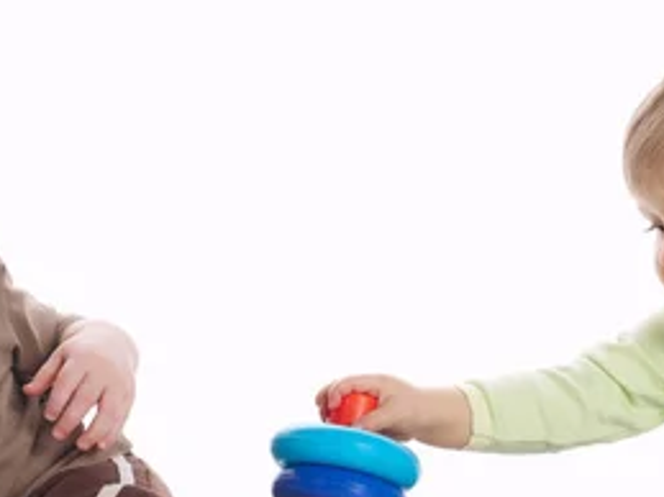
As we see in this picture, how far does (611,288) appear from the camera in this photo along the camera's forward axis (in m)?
4.01

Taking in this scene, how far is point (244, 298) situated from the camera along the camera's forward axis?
4010mm

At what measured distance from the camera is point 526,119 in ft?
13.6

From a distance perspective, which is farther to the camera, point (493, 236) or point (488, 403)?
point (493, 236)

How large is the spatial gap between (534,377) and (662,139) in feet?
1.17

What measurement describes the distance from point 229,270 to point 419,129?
462 millimetres

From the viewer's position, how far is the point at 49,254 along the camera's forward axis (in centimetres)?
395

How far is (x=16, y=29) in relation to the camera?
13.3 feet

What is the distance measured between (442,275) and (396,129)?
31cm

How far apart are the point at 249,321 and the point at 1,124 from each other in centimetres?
59

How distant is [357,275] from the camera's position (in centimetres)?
402

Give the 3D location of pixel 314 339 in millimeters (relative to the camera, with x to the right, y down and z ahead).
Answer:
(-33, 169, 3969)

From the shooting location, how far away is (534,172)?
4111mm

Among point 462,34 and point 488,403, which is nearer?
point 488,403

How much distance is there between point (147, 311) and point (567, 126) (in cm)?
88

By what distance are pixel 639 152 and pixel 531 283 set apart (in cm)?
168

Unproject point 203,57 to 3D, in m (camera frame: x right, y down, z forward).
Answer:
(-0.25, -0.37, 4.12)

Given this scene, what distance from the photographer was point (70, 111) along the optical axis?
4.06 metres

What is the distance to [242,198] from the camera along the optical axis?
4079 millimetres

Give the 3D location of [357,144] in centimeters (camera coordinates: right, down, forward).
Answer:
(5, -20, 412)

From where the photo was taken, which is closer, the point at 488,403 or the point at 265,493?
the point at 488,403
